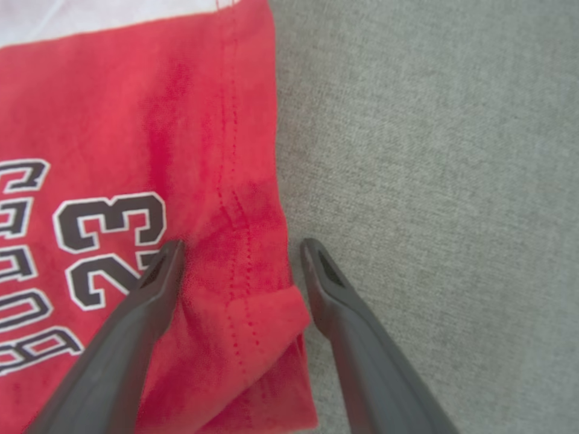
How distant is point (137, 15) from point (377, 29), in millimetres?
85 millimetres.
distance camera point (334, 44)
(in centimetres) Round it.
11 centimetres.
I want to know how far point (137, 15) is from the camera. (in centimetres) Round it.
10 centimetres.
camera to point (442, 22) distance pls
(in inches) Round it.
5 inches.
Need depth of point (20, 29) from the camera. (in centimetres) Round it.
10 centimetres.
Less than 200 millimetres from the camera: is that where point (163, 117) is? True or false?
True.
